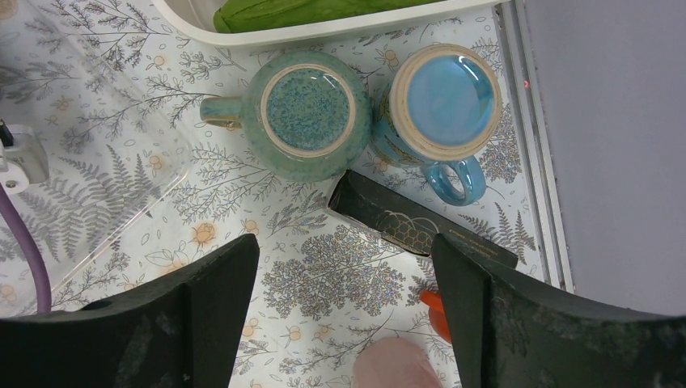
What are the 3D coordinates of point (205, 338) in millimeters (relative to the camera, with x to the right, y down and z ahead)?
(-39, 39, 95)

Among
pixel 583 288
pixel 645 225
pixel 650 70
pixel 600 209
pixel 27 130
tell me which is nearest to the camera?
pixel 27 130

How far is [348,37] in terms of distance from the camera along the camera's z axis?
1.141ft

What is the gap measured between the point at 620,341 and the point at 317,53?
26.4 centimetres

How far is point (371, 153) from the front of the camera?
35.7 cm

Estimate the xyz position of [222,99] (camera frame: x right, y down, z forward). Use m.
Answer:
(-0.098, -0.078, 0.277)

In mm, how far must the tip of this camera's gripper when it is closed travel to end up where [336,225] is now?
207

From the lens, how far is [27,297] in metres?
0.32

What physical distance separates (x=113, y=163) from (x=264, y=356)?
0.24m

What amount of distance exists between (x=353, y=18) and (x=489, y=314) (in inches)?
9.64

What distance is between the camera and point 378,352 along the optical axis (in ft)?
1.14

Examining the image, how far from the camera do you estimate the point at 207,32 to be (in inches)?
10.09

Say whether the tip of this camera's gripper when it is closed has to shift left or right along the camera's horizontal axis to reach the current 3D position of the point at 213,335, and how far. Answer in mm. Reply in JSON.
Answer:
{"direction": "left", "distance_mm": 38}

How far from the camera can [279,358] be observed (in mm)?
355

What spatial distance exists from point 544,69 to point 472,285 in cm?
38.9

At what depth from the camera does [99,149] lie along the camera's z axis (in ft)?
1.07

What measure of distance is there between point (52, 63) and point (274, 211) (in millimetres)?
243

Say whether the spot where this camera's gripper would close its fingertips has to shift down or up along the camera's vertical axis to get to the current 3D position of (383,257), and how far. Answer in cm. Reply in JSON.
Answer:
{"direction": "down", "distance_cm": 4.3}

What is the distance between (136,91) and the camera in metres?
0.33

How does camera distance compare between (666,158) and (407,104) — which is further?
(666,158)

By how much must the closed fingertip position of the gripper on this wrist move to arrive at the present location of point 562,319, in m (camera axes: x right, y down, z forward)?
(0.038, 0.003, -0.089)

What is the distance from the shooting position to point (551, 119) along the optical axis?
1.322 feet

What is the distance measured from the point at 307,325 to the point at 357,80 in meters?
0.24

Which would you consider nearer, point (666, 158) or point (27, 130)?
point (27, 130)

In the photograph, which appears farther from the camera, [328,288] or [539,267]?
[539,267]

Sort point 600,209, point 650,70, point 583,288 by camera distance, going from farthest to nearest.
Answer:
point 583,288
point 600,209
point 650,70

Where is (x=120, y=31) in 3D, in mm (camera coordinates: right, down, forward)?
(-211, -156, 323)
